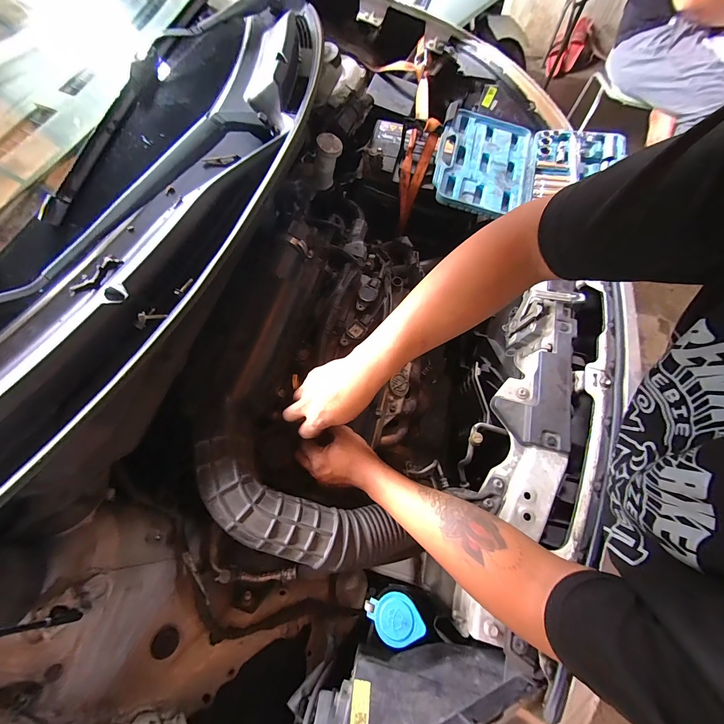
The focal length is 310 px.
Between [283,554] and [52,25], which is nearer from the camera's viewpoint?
[283,554]

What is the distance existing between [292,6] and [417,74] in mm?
329

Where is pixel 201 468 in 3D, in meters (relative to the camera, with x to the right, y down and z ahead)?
(-0.203, 0.134, 0.388)

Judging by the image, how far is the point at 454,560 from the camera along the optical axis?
33.6cm

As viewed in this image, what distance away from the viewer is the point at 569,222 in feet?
0.84

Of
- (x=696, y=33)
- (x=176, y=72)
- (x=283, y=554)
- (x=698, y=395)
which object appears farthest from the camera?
(x=696, y=33)

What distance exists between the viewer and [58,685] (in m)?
0.34

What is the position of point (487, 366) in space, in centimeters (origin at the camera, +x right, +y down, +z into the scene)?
(28.3, 1.0, 69.3)

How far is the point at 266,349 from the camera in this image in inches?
19.42

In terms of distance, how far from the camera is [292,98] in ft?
1.78

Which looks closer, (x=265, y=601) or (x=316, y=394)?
(x=316, y=394)

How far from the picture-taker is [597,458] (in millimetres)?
456

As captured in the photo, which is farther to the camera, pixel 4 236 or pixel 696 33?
pixel 696 33

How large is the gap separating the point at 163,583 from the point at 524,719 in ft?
1.60

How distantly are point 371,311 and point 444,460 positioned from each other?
88.1cm

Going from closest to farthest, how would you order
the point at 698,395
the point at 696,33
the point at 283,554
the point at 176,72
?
the point at 698,395 < the point at 283,554 < the point at 176,72 < the point at 696,33

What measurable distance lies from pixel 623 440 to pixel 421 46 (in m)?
0.98

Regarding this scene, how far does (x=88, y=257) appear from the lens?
0.37 meters

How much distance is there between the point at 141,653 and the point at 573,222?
70.3 centimetres

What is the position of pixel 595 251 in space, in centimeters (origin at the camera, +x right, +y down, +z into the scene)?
(19.2, -9.1, 25.3)

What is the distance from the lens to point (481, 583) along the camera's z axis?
1.026ft

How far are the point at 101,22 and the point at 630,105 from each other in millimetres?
2121

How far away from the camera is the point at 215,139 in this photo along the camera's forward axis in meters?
0.44
